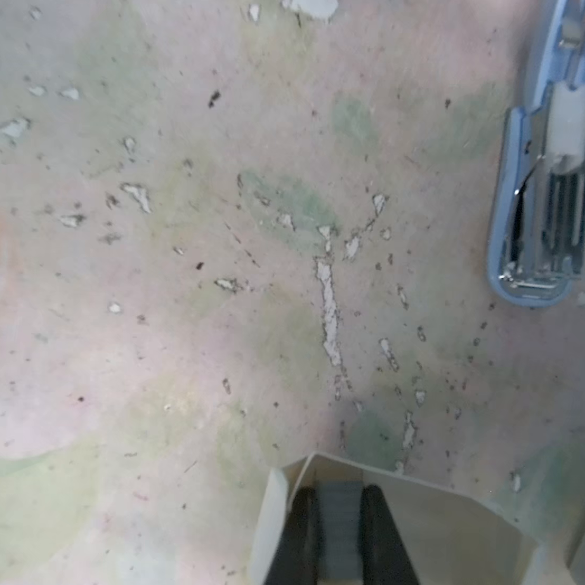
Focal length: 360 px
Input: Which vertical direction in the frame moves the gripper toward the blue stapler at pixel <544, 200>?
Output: up
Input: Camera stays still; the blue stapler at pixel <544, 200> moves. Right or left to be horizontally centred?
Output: left
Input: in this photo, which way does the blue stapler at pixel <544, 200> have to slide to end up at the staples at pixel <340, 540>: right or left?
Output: left
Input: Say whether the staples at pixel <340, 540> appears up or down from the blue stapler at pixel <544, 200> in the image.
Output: down
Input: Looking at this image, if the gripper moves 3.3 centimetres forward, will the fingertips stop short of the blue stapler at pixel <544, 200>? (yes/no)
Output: yes
